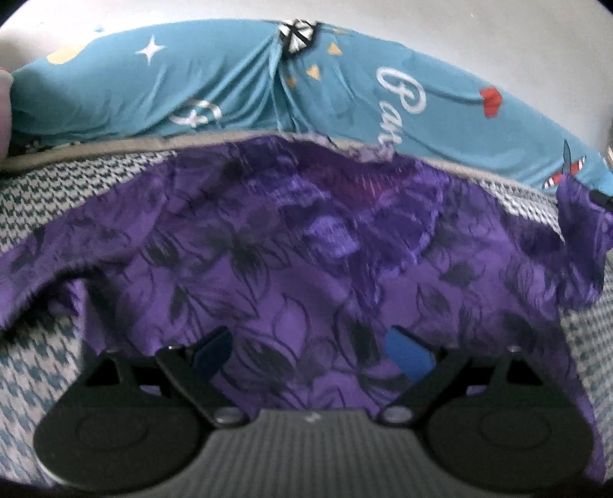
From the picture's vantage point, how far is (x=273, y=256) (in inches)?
8.85

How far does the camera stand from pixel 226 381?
160mm

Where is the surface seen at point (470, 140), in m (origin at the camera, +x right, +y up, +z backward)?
(0.259, 0.203, -0.388)

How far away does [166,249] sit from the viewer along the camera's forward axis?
206mm

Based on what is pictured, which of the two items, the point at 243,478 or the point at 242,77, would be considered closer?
the point at 243,478

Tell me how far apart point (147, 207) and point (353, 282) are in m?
0.20

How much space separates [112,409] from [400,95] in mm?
436

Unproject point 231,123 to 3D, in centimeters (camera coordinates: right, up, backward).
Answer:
(-10.8, 18.9, -34.0)

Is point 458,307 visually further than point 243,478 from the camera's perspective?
Yes

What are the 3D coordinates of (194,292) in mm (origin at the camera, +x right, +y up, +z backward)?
(-83, -20, -190)

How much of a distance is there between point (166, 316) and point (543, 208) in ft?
2.00

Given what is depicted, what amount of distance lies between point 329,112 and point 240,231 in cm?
23.1

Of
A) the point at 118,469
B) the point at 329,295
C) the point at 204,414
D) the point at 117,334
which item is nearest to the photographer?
the point at 118,469

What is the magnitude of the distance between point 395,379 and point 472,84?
450 millimetres

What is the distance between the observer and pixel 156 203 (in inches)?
9.19

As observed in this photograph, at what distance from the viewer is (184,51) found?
0.27 metres

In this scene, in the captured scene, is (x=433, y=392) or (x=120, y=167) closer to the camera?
(x=433, y=392)

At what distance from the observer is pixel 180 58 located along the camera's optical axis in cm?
27.6

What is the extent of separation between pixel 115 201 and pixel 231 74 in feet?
0.71

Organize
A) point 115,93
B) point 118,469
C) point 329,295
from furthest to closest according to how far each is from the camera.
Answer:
1. point 115,93
2. point 329,295
3. point 118,469

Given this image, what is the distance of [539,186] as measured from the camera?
0.45 meters

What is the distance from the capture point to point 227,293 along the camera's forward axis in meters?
0.20

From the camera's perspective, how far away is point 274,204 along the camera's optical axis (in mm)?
248
